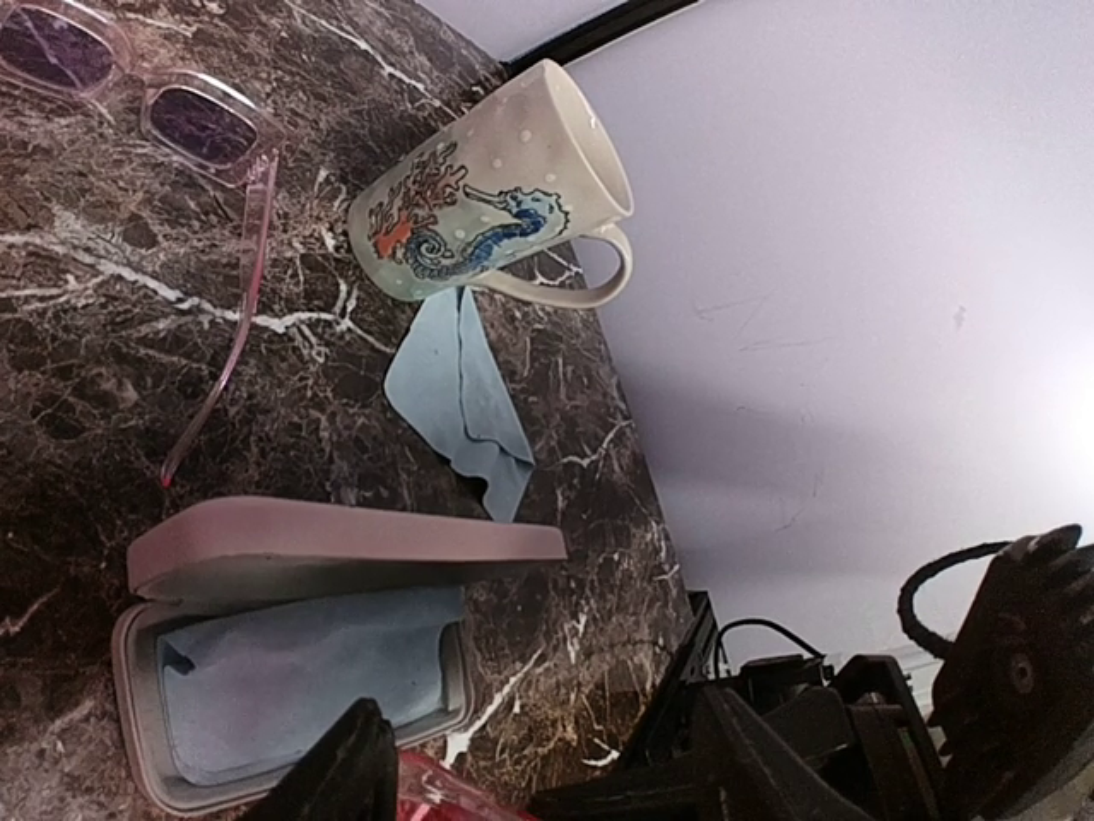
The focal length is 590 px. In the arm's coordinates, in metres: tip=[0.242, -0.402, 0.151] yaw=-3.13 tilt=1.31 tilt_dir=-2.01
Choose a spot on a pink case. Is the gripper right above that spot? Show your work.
Pink case: pixel (233, 555)
Going straight down, the gripper lands at: (189, 714)
Gap right in the image ≈ -0.033 m, after correcting for the viewing angle (in raw pixels, the point is right of the landing spot)
Gap up in the image ≈ 0.031 m
Image right, in the arm's axes = (cos(yaw), sin(yaw)) = (cos(-3.13), sin(-3.13)) = (-1.000, -0.012)
Image up, in the arm's axes = (-sin(yaw), cos(yaw)) = (0.012, -1.000)
Move = gap right × image right + gap up × image up = -0.033 × (-1.000, -0.012) + 0.031 × (0.012, -1.000) = (0.033, -0.031) m
New position = tip + move = (0.242, -0.402) + (0.033, -0.031) = (0.275, -0.433) m
Length of the move = √(0.033² + (-0.031)²) = 0.045 m
Lined up (within 0.02 m)? 0.045 ≥ 0.02, so no
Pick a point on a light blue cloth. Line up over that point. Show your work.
Light blue cloth: pixel (260, 683)
Going straight down, the gripper lands at: (189, 714)
Gap right in the image ≈ 0.026 m
Gap up in the image ≈ 0.018 m
Image right, in the arm's axes = (cos(yaw), sin(yaw)) = (cos(-3.13), sin(-3.13)) = (-1.000, -0.012)
Image up, in the arm's axes = (-sin(yaw), cos(yaw)) = (0.012, -1.000)
Move = gap right × image right + gap up × image up = 0.026 × (-1.000, -0.012) + 0.018 × (0.012, -1.000) = (-0.026, -0.018) m
New position = tip + move = (0.242, -0.402) + (-0.026, -0.018) = (0.216, -0.420) m
Length of the move = √((-0.026)² + (-0.018)²) = 0.032 m
Lined up already (within 0.02 m)? 0.032 ≥ 0.02, so no
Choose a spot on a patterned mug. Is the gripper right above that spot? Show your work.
Patterned mug: pixel (522, 178)
Going straight down, the gripper lands at: (189, 714)
Gap right in the image ≈ 0.028 m
Gap up in the image ≈ 0.227 m
Image right, in the arm's axes = (cos(yaw), sin(yaw)) = (cos(-3.13), sin(-3.13)) = (-1.000, -0.012)
Image up, in the arm's axes = (-sin(yaw), cos(yaw)) = (0.012, -1.000)
Move = gap right × image right + gap up × image up = 0.028 × (-1.000, -0.012) + 0.227 × (0.012, -1.000) = (-0.025, -0.227) m
New position = tip + move = (0.242, -0.402) + (-0.025, -0.227) = (0.217, -0.629) m
Length of the move = √((-0.025)² + (-0.227)²) = 0.228 m
Lined up (within 0.02 m)? 0.228 ≥ 0.02, so no
